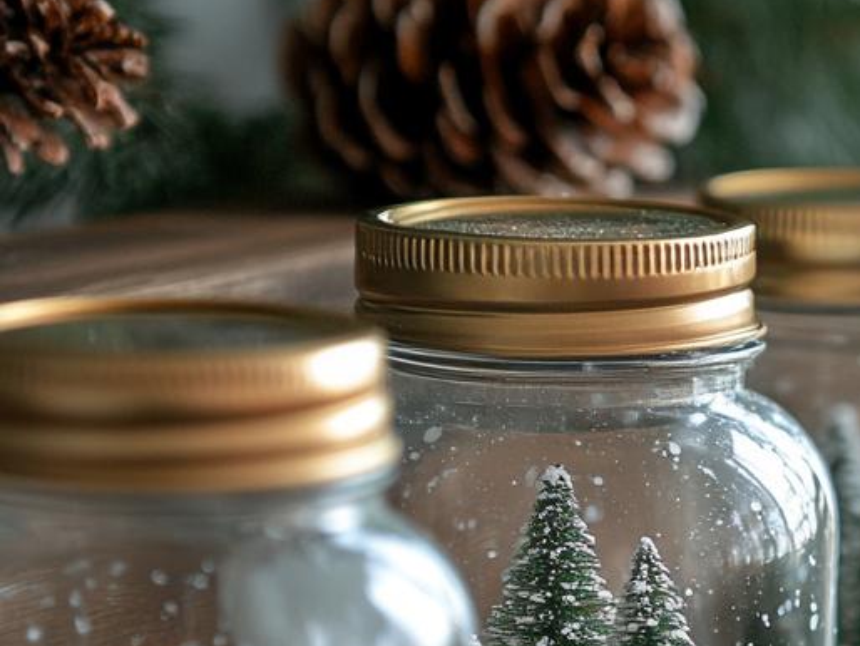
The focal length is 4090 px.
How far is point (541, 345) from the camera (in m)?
0.70
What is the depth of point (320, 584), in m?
0.64
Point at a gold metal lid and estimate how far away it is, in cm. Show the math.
Pixel: (557, 276)
Endpoints: (355, 266), (752, 280)
Span in the image = sqrt((752 - 355)**2 + (280 - 266)**2) = 397 px
Physical span ~ 6.8 cm
Distance = focal length * physical span / span in the image = 4090 * 6.8 / 397 = 70.1 cm
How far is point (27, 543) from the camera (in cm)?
64.8
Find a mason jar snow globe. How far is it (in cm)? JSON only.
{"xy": [614, 574], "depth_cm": 71.9}
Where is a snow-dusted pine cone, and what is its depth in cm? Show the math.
Pixel: (492, 59)
Endpoints: (286, 46), (695, 77)
Span in the image = sqrt((695 - 286)**2 + (77 - 46)**2) = 410 px
Physical span ~ 8.3 cm
Distance = focal length * physical span / span in the image = 4090 * 8.3 / 410 = 82.8 cm
